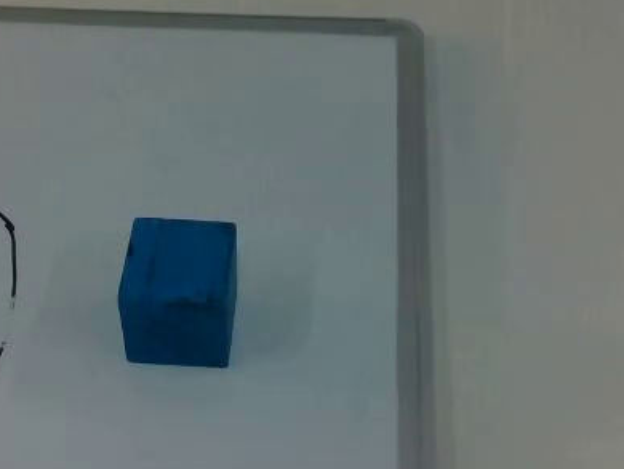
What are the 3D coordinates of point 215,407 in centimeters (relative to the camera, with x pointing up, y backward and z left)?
(-7.8, -43.5, 4.4)

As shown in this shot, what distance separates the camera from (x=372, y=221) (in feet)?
1.694

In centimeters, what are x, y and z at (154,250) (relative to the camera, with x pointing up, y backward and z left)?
(-0.7, -43.2, 7.0)

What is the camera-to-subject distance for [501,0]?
0.663m

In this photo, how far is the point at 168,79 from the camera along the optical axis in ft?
1.959

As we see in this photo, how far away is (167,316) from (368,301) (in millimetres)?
108

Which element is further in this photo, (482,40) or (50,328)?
(482,40)

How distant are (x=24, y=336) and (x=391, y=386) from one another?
0.581 ft

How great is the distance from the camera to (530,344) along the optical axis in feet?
1.539

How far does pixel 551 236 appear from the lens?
51.8cm

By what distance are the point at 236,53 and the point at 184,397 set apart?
25.6cm

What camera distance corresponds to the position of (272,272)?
49.1 centimetres

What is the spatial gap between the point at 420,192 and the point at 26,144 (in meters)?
0.224

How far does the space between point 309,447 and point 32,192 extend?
22.0 cm

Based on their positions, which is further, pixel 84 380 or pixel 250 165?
pixel 250 165

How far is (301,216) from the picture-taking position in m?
0.519

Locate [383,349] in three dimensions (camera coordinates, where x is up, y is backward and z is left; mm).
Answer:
(-54, -459, -34)

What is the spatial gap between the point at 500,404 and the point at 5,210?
10.87 inches

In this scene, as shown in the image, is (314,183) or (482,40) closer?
(314,183)

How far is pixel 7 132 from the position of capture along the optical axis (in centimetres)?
56.3

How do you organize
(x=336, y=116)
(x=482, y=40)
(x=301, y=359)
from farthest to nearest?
(x=482, y=40) → (x=336, y=116) → (x=301, y=359)

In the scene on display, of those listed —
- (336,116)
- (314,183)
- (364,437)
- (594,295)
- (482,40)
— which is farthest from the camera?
(482,40)

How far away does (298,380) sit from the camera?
1.465 feet
